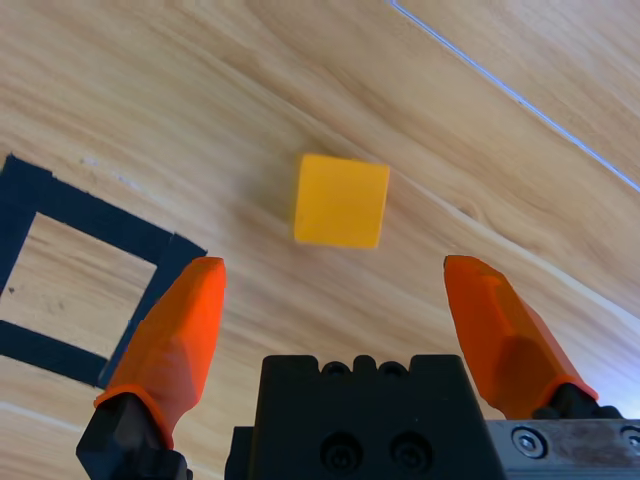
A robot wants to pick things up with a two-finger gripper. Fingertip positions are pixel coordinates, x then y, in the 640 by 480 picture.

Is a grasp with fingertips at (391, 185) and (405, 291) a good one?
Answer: No

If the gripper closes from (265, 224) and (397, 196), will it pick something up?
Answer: Yes

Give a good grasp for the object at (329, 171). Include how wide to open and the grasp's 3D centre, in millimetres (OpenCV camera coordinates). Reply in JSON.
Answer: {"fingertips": [[270, 191], [388, 198]], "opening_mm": 61, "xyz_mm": [6, -27, 201]}

